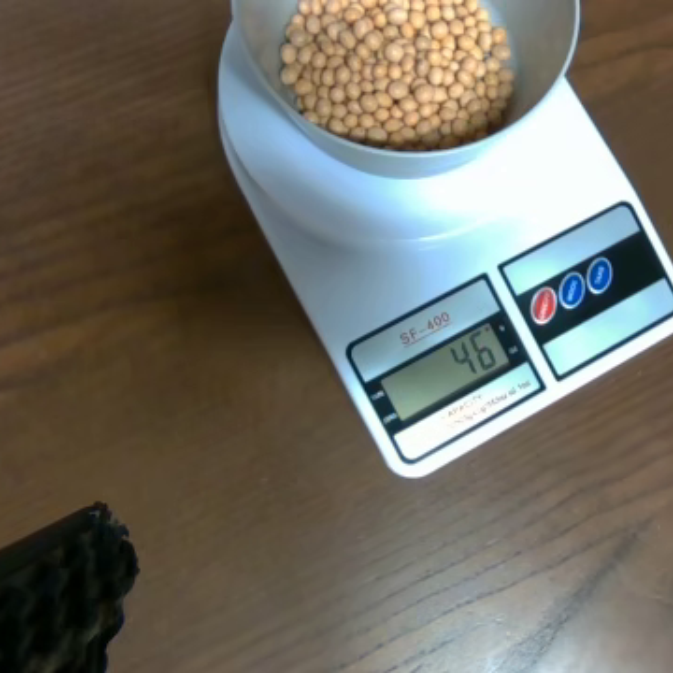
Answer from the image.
Query: does the gripper need to shift right to line up with the scale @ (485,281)
1) No
2) Yes
Result: 2) Yes
Query: What about the bowl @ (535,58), within 10 centimeters of the jaw tips?
1) Yes
2) No
Result: 2) No
Query: From the fingertips, how far forward (along the gripper axis) is the scale?
1) 28.6 centimeters
2) 17.0 centimeters
Result: 2) 17.0 centimeters
Query: State the lateral offset of the display with respect to the gripper tips.
1) 2.2 centimeters to the left
2) 2.2 centimeters to the right
Result: 2) 2.2 centimeters to the right
